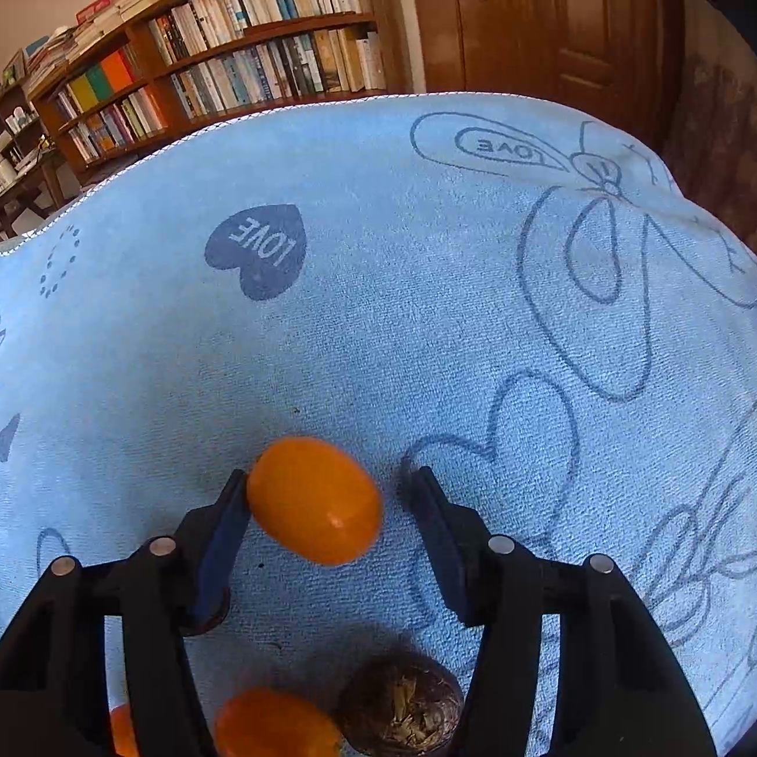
the round orange citrus fruit at 310,495 width across (centimeters) = 4.3
real distance the round orange citrus fruit at 310,495 to the blue towel at 488,290 (centimeters) = 12.1
the round orange citrus fruit at 310,495 camera distance (centimeters) = 9.6
